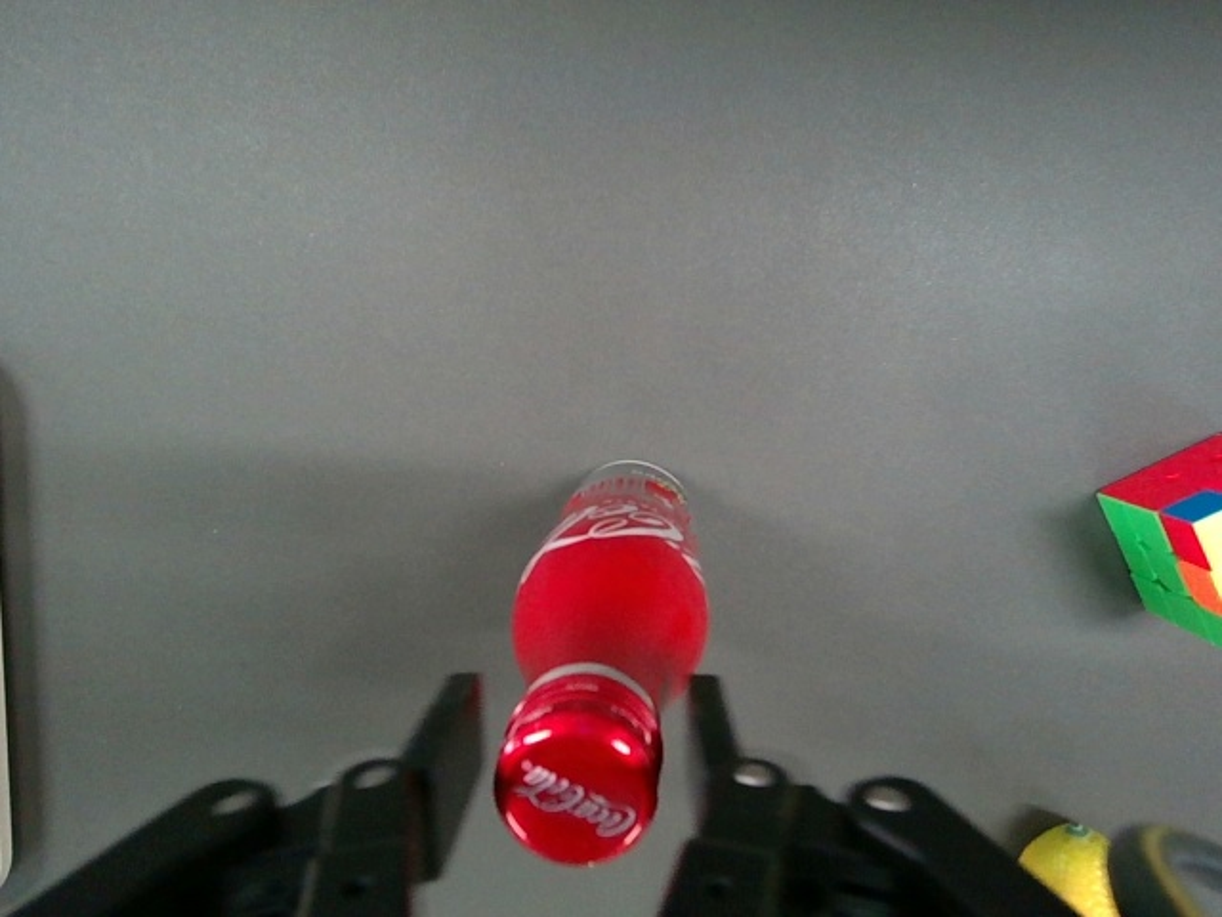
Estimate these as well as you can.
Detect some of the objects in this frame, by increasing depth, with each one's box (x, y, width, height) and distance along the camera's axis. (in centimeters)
1. rubik's cube: [1098, 434, 124, 212], 25.9 cm
2. yellow lemon: [1020, 823, 99, 94], 29.3 cm

